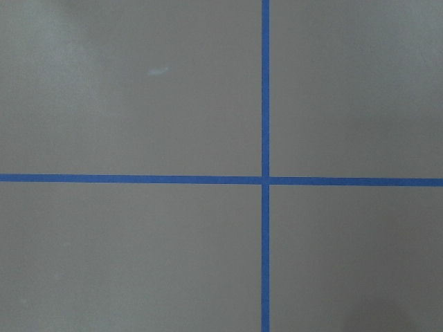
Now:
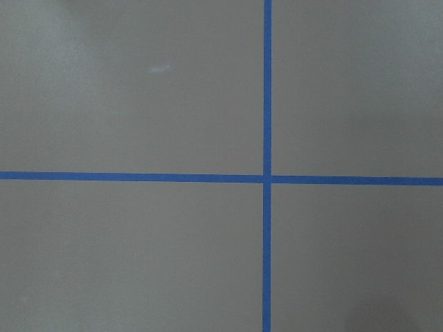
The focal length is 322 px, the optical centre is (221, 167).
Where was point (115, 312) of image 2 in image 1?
[115, 313]
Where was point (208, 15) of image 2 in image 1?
[206, 17]
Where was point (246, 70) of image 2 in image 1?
[244, 72]
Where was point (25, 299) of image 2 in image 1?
[24, 300]
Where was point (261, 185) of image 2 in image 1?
[259, 186]
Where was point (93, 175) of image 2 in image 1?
[92, 177]
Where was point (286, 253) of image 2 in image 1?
[284, 254]
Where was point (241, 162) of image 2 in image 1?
[240, 164]
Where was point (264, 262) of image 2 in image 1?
[262, 263]
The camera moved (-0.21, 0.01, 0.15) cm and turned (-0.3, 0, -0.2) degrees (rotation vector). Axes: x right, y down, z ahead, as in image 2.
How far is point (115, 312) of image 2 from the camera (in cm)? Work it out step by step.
Match in image 1: (115, 313)
Lens distortion: small
Without the rotation = (115, 313) rotated by (0.3, 0, 0.2) degrees = (115, 311)
Disparity in y = 311 - 312 = -1 px, too small to triangulate
Depth by eye: about 39.5 cm
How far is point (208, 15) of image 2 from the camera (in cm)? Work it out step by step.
Match in image 1: (206, 17)
Lens distortion: small
Without the rotation = (206, 17) rotated by (0.3, 0, 0.2) degrees = (206, 15)
Disparity in x = 206 - 208 = -2 px, too small to triangulate
Depth by eye: about 42.1 cm
